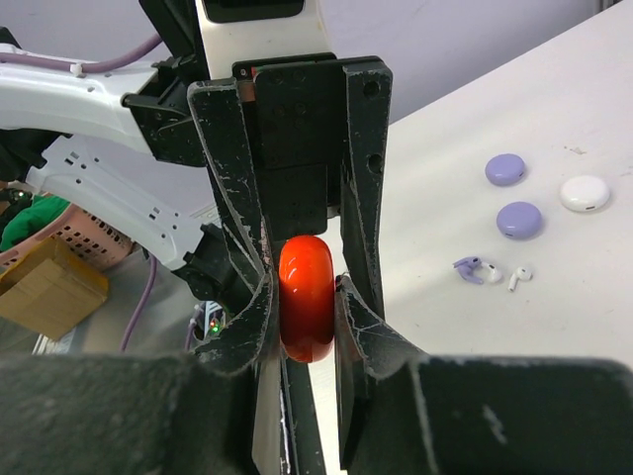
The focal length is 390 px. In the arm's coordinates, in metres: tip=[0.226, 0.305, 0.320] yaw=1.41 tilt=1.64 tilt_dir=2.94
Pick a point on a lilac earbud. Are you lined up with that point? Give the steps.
Lilac earbud: at (465, 266)
Going straight down, the gripper lands at: (311, 282)
Error right in the image ≈ 0.064 m
Error up in the image ≈ 0.203 m
Image right, in the arm's axes = (cos(yaw), sin(yaw)) = (cos(1.41), sin(1.41)) = (0.160, 0.987)
Image up, in the arm's axes = (-sin(yaw), cos(yaw)) = (-0.987, 0.160)
Move = error right × image right + error up × image up = 0.064 × (0.160, 0.987) + 0.203 × (-0.987, 0.160) = (-0.190, 0.096) m
New position = tip + move = (0.226, 0.305) + (-0.190, 0.096) = (0.036, 0.401) m
Distance to move = √((-0.190)² + 0.096²) = 0.213 m
Lined up (within 0.02 m)? 0.213 ≥ 0.02, so no
